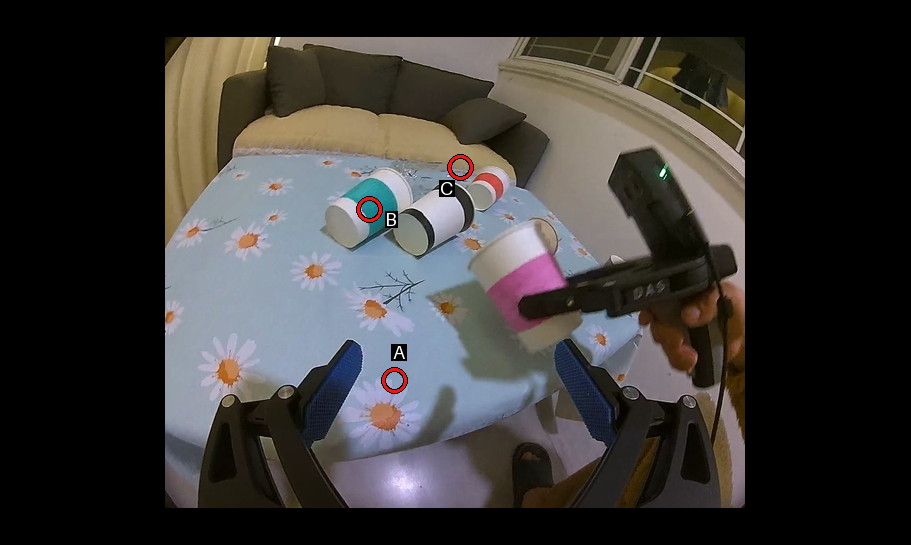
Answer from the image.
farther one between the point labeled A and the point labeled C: point labeled C
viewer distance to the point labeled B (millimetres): 238
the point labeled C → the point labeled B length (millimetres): 709
